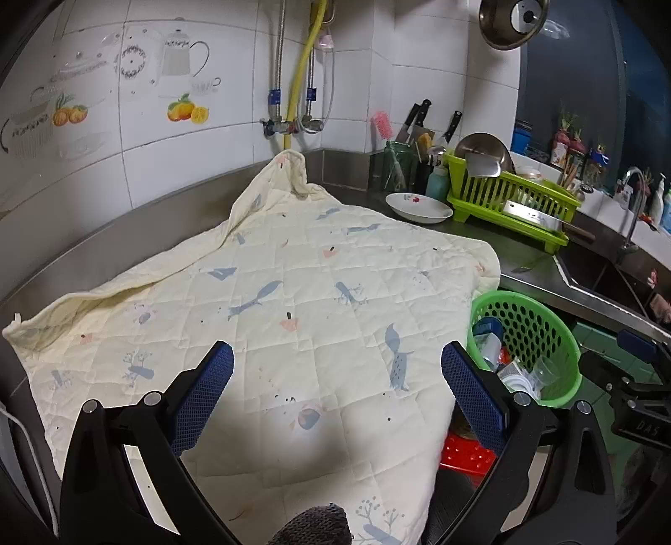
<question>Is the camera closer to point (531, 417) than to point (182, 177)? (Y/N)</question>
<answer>Y</answer>
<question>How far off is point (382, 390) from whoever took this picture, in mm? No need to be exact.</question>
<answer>244</answer>
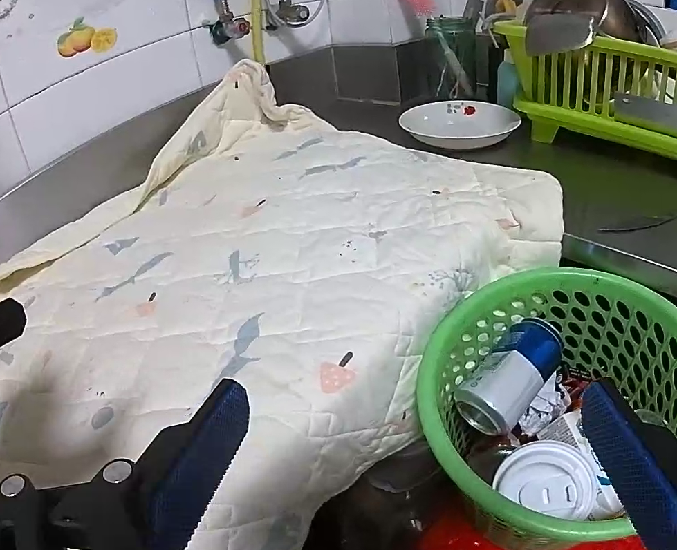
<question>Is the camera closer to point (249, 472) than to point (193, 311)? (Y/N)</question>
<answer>Y</answer>
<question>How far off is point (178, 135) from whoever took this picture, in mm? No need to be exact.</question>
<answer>616</answer>
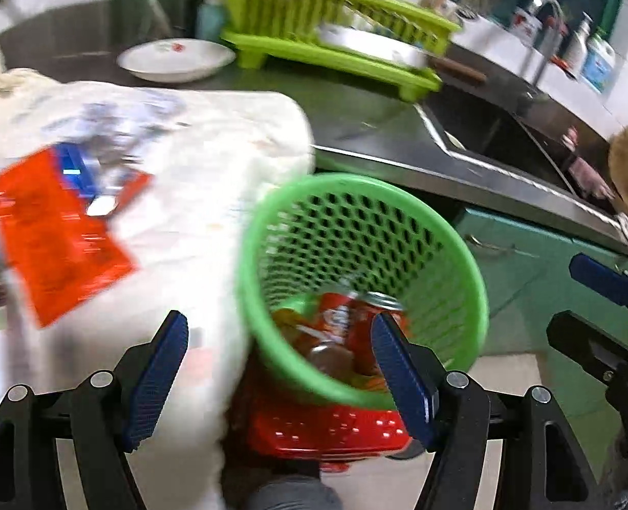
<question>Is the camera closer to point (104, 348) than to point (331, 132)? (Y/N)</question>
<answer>Y</answer>
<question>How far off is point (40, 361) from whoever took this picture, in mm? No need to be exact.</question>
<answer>135</answer>
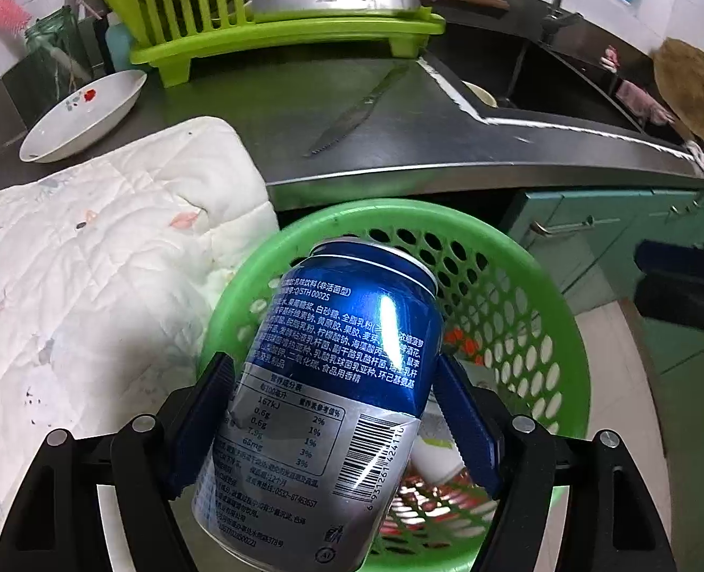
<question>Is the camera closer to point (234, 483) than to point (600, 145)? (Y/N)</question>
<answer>Y</answer>
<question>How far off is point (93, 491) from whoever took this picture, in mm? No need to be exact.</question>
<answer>54</answer>
